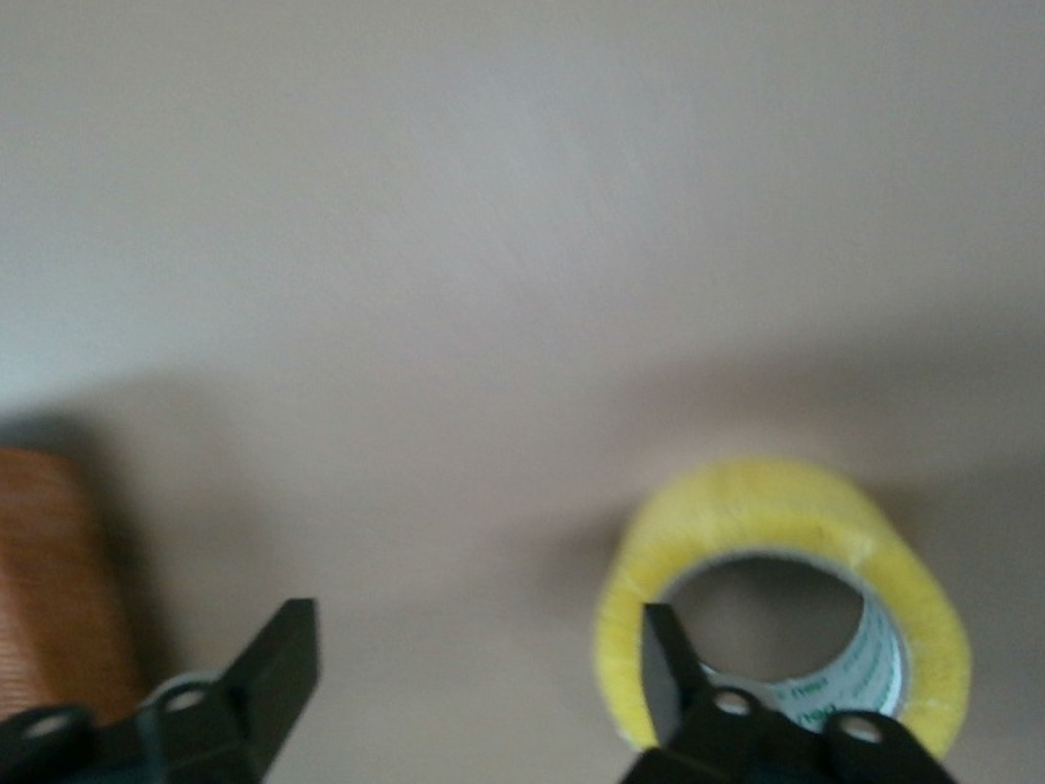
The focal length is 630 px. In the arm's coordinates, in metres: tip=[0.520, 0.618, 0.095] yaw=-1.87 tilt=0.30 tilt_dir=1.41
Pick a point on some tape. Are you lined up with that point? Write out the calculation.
Tape: pixel (768, 507)
Spot straight below the gripper: (569, 504)
Gap right in the picture: about 0.071 m
Gap up in the picture: about 0.025 m
Picture right, in the arm's axes = (cos(yaw), sin(yaw)) = (cos(-1.87), sin(-1.87)) = (-0.295, -0.956)
Picture up, in the arm's axes = (-sin(yaw), cos(yaw)) = (0.956, -0.295)
Move = gap right * picture right + gap up * picture up = 0.071 * (-0.295, -0.956) + 0.025 * (0.956, -0.295) = (0.003, -0.075) m
Target = tip + move = (0.520, 0.618) + (0.003, -0.075) = (0.523, 0.543) m
Distance to move = sqrt(0.003^2 + (-0.075)^2) = 0.075 m
Lined up (within 0.02 m)? 0.075 >= 0.02, so no
